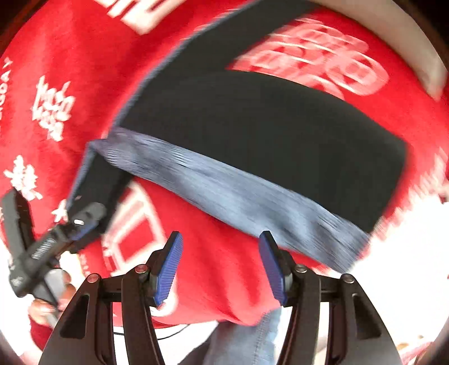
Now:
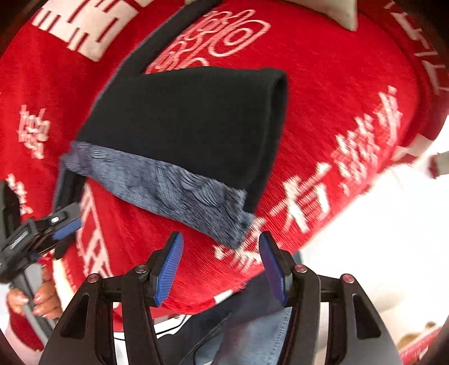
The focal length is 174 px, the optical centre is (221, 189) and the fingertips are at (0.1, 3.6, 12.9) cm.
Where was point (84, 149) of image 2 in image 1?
[150, 146]
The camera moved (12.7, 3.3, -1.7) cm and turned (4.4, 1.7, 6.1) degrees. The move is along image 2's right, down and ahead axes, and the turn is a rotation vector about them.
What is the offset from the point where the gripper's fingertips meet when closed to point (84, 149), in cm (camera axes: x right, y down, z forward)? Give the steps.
In image 1: (150, 146)
Lens distortion: too large to triangulate
Estimated depth ≈ 18.5 cm
Right of the camera ≈ -19.6 cm
Down from the camera ≈ -5.7 cm
Offset = (right, down, depth) - fingertips = (-19.6, -5.7, 18.5) - (0.1, 3.6, 12.9) = (-19.7, -9.3, 5.6) cm
Between the fingers? no
